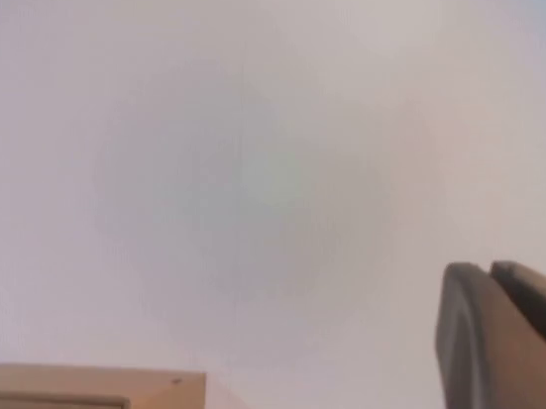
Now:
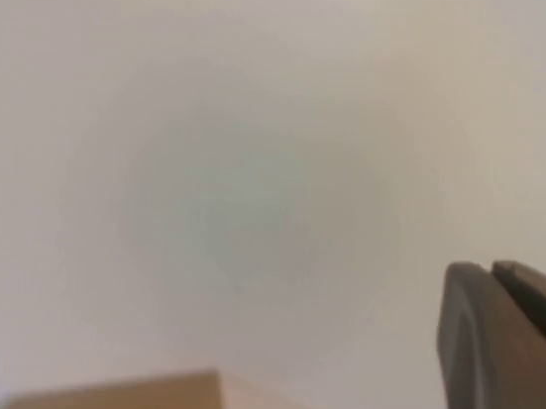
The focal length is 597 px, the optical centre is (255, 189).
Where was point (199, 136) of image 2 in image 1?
[232, 116]
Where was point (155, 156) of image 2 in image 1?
[192, 125]
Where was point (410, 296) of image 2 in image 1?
[391, 306]
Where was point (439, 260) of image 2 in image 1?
[422, 275]
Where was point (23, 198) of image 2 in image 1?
[74, 136]
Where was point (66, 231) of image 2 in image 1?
[100, 172]
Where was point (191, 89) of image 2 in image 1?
[235, 78]
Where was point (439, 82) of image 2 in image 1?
[437, 114]
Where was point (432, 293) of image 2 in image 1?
[412, 308]
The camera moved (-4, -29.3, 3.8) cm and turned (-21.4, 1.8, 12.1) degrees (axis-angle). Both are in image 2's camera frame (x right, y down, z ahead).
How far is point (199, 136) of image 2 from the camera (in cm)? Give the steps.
Match in image 1: (232, 116)
Lens distortion: small
Without the rotation = (232, 116) rotated by (21.4, -1.8, -12.1) degrees = (167, -122)
Disparity in y = -122 - 136 = -258 px
Pixels from centre = -122 - 189 = -311 px
Depth = (focal length · move down - pixels from centre · move ahead) / disparity = (597 · (-29.3) - (-311) · 3.8) / (-258) = (-17492.1 - (-1181.8)) / (-258) = -16310.3 / (-258) = 63.2 cm
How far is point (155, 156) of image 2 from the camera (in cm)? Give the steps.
Match in image 1: (192, 125)
Lens distortion: small
Without the rotation = (192, 125) rotated by (21.4, -1.8, -12.1) degrees = (125, -101)
Disparity in y = -101 - 156 = -257 px
Pixels from centre = -101 - 189 = -290 px
Depth = (focal length · move down - pixels from centre · move ahead) / disparity = (597 · (-29.3) - (-290) · 3.8) / (-257) = (-17492.1 - (-1102)) / (-257) = -16390.1 / (-257) = 63.8 cm
